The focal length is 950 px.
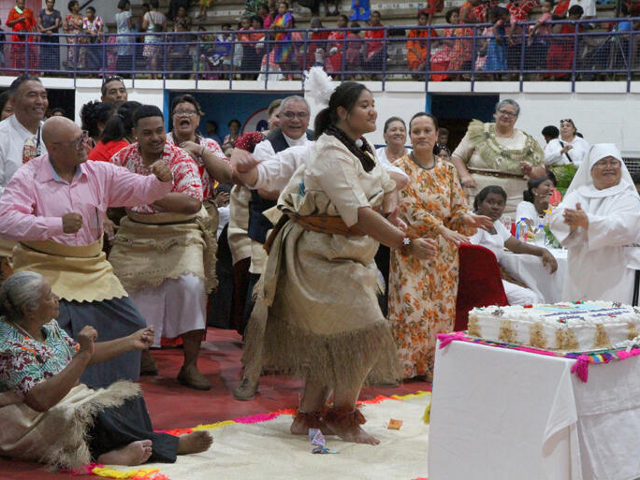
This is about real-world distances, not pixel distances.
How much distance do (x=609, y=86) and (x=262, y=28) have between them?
7.05 metres

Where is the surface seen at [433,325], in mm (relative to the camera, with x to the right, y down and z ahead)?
(721, 540, 6010)

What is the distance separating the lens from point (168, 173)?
453 cm

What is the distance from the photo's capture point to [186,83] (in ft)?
58.2

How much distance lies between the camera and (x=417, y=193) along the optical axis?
5768 mm

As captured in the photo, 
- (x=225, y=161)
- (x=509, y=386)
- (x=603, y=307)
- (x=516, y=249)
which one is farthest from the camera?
(x=516, y=249)

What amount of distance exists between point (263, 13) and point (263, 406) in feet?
45.4

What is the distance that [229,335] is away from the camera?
7.41 metres

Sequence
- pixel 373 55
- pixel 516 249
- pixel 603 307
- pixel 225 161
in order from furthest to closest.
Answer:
pixel 373 55 > pixel 516 249 > pixel 225 161 > pixel 603 307

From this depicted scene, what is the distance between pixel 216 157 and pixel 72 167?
3.50ft

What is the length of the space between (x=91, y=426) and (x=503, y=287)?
3168 millimetres

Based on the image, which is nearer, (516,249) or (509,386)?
(509,386)

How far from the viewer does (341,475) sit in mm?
3922

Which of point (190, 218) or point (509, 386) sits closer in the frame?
point (509, 386)

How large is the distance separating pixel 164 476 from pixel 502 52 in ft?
37.6

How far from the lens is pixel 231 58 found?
56.0 ft

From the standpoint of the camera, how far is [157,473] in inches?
149

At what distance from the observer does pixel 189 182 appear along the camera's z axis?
5259mm

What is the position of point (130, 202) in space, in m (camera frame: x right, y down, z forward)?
(-0.94, -0.19, 4.70)

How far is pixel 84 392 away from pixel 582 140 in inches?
363

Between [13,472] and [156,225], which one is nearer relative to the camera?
[13,472]

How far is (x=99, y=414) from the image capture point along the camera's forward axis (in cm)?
387

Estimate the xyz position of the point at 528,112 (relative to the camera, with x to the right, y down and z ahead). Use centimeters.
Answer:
(310, -189, 1410)
